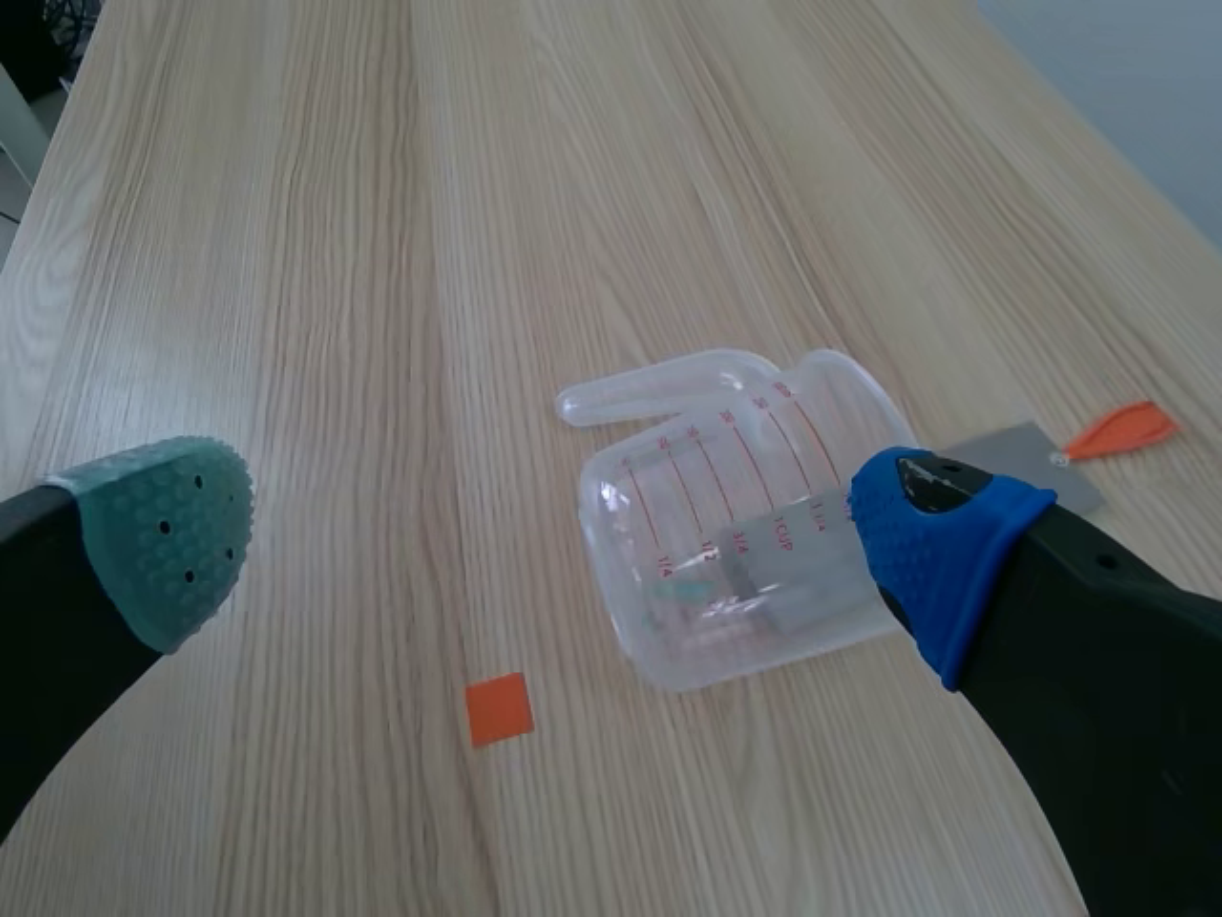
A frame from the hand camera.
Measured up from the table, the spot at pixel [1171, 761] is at 7in.
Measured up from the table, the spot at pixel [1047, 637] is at 7in.
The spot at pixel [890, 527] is 6in above the table.
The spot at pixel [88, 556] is 7in above the table.
